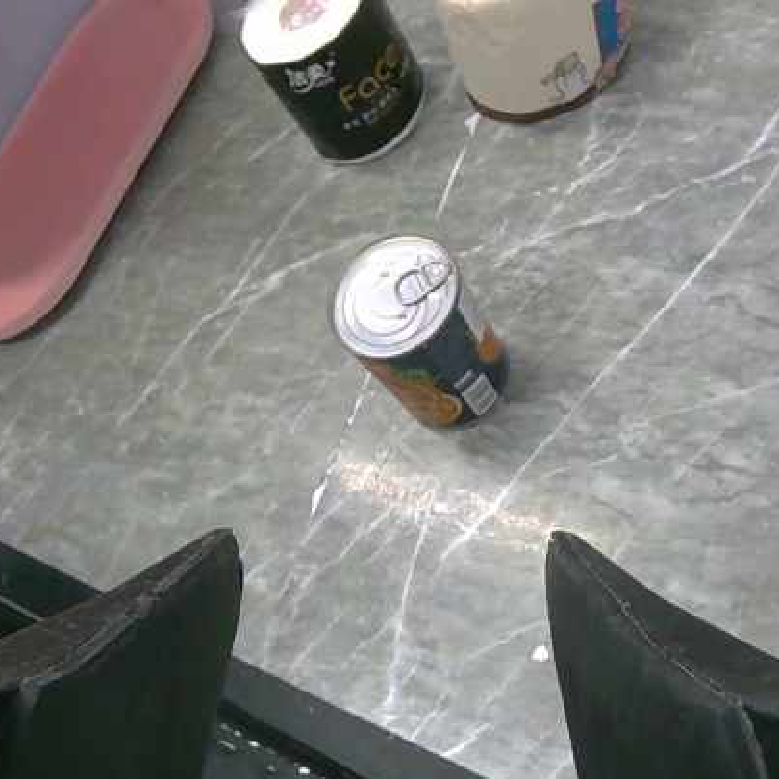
Using clock directions with 12 straight ahead, is the cream-wrapped roll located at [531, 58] nearer 9 o'clock or 3 o'clock for someone in front of the camera facing it?
a. 3 o'clock
b. 9 o'clock
Answer: b
To keep the cream-wrapped roll in the shot while discarding one half, left or right, which half goes?
a. left
b. right
Answer: a
